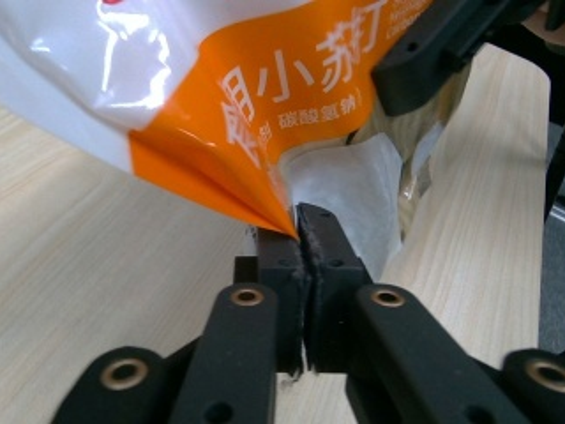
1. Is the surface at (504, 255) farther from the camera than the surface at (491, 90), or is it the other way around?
Between the surface at (504, 255) and the surface at (491, 90), the more distant from the lens is the surface at (491, 90).
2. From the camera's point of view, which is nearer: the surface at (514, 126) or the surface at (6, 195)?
Comparing how far the surface at (514, 126) and the surface at (6, 195) are from the camera, the nearer is the surface at (6, 195).
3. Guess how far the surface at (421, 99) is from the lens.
From the viewpoint of this photo, the surface at (421, 99) is 11.8 cm away.
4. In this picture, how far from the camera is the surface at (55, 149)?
From the lens, the surface at (55, 149) is about 19.5 cm away.
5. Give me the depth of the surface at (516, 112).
Along the camera's viewing axis, the surface at (516, 112) is 31.8 cm out.
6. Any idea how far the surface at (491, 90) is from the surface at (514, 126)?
The direct distance between the surface at (491, 90) and the surface at (514, 126) works out to 4.1 cm.
